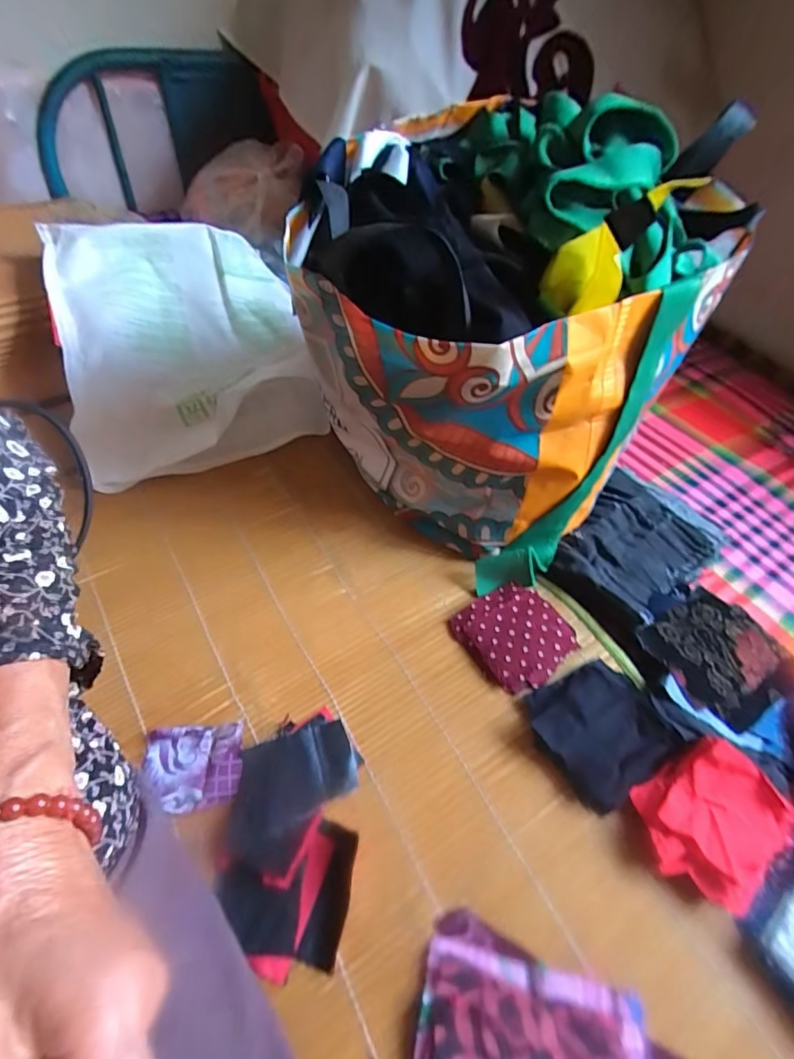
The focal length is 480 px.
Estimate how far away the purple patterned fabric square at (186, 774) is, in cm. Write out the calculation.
Edges: (141, 767), (241, 767)
Physical span ≈ 7.5 cm
Span in the image = 241 − 141 = 100 px
Depth = focal length × physical span / span in the image = 480 × 7.5 / 100 = 36.0 cm
